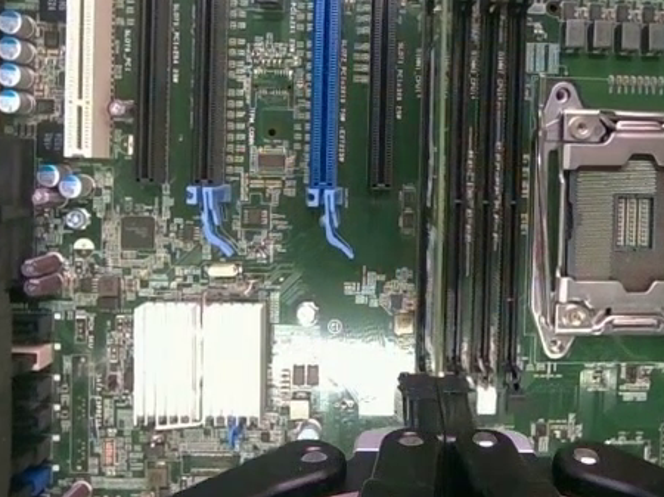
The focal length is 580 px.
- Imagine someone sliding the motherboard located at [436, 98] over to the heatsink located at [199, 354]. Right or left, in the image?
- left
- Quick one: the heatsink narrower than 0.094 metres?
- yes
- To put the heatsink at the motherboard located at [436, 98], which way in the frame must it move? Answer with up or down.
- up
